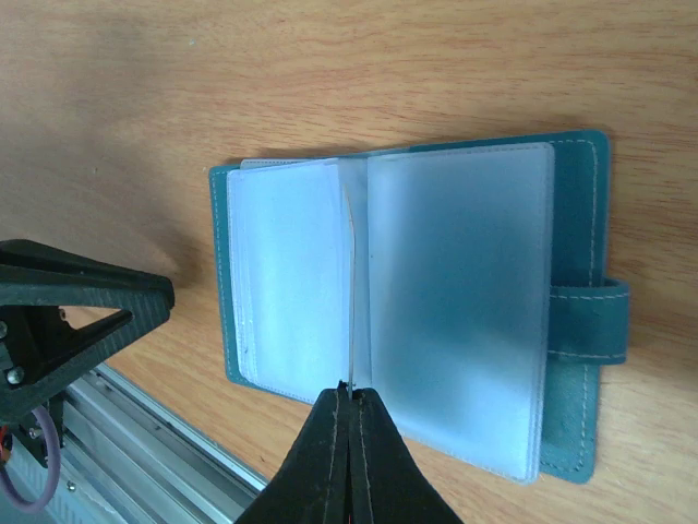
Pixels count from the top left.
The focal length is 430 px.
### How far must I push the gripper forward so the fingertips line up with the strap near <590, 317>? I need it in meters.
0.024m in the pointing direction.

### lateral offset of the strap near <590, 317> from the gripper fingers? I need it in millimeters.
64mm right or so.

